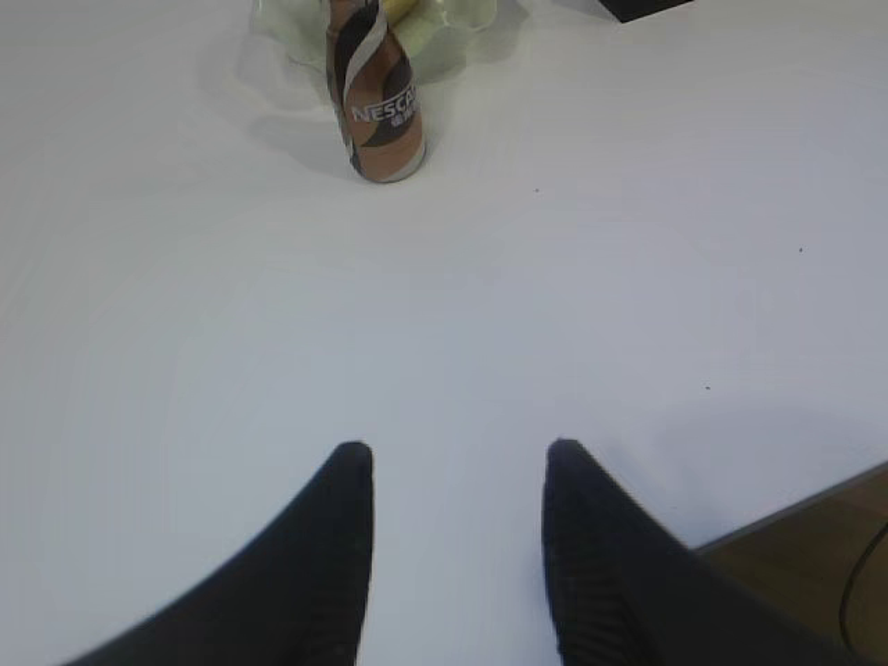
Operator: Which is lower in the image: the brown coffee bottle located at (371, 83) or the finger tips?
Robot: The finger tips are lower in the image.
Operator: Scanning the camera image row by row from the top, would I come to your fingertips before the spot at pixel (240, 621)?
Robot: Yes.
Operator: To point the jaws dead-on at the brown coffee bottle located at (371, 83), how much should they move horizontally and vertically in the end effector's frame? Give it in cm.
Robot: Move the gripper 5.1 centimeters to the left and 5.1 centimeters up.
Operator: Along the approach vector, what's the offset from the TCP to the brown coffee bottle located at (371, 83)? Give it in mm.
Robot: Estimated 354 millimeters.
